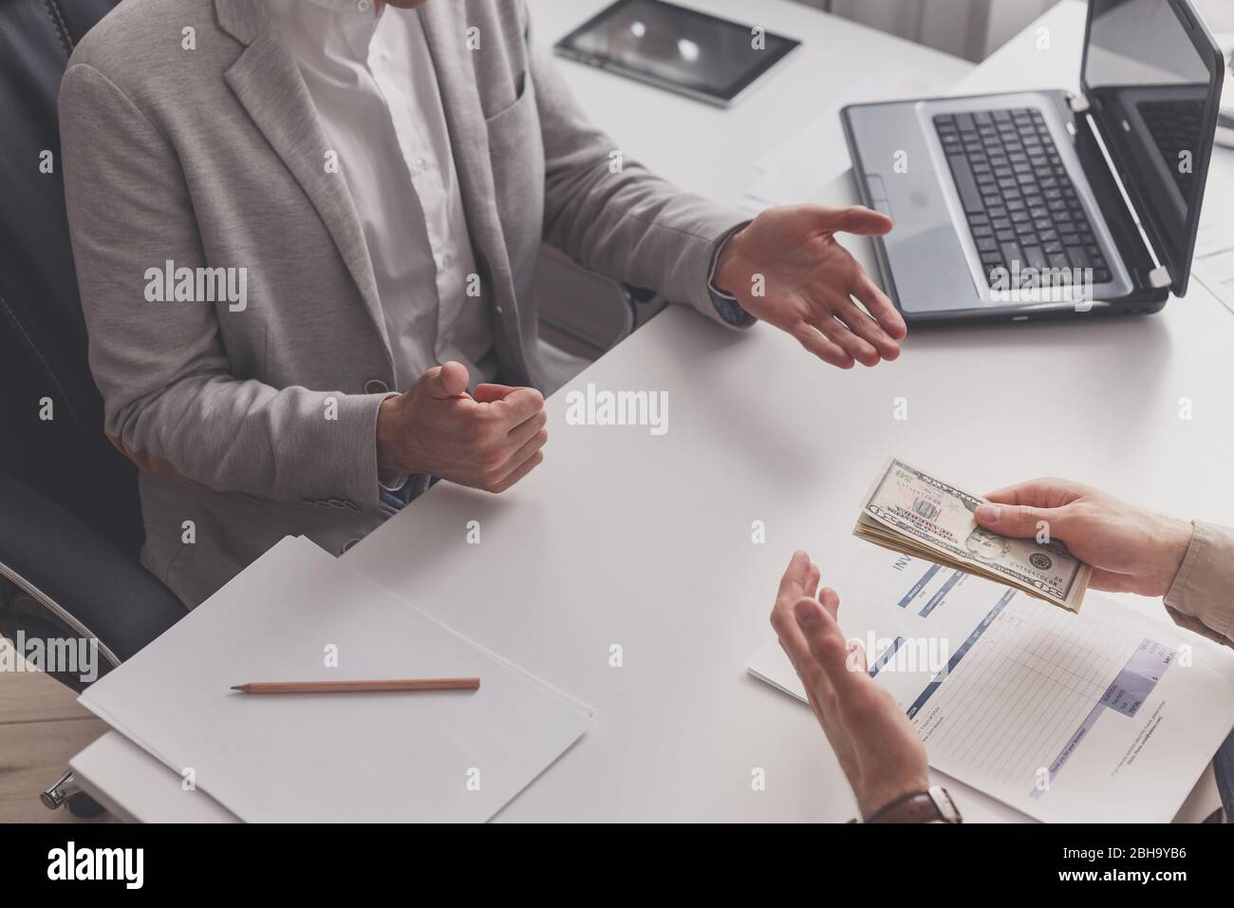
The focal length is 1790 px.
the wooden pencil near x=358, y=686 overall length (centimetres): 18
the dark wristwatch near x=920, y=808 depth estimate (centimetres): 122
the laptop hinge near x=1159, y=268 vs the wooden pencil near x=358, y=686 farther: laptop hinge
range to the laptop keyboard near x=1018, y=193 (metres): 1.75
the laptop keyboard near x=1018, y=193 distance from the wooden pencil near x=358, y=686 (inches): 33
